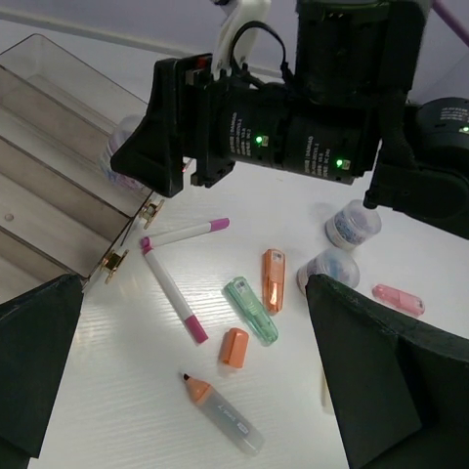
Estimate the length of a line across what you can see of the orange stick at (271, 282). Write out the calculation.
Physical size ~ 8.6 cm
Edge pixels: (270, 314), (274, 248)
Size in the image = sqrt((274 - 270)**2 + (314 - 248)**2) = 66 px
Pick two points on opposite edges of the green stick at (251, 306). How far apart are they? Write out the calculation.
Physical size ~ 8.5 cm
Edge pixels: (232, 280), (275, 340)
Size in the image = sqrt((275 - 232)**2 + (340 - 280)**2) = 74 px
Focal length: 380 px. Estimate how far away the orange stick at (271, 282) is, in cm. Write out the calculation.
Depth = focal length * physical size / size in the image = 380 * 8.6 / 66 = 49.5 cm
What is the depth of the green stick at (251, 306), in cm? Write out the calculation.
Depth = focal length * physical size / size in the image = 380 * 8.5 / 74 = 43.6 cm
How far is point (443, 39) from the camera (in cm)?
78.1
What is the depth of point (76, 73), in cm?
47.0
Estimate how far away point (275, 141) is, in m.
0.263
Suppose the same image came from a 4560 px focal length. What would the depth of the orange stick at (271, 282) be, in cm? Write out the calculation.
Depth = focal length * physical size / size in the image = 4560 * 8.6 / 66 = 594.2 cm
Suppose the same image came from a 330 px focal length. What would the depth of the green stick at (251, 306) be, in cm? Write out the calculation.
Depth = focal length * physical size / size in the image = 330 * 8.5 / 74 = 37.9 cm
